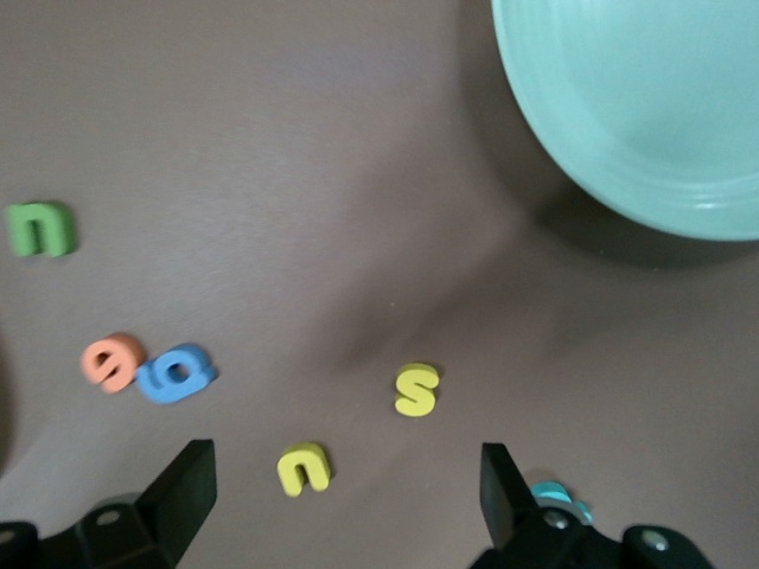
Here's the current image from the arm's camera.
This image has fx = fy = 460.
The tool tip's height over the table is 6.5 cm.
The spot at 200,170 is 0.0 cm above the table.
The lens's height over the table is 21.1 cm.
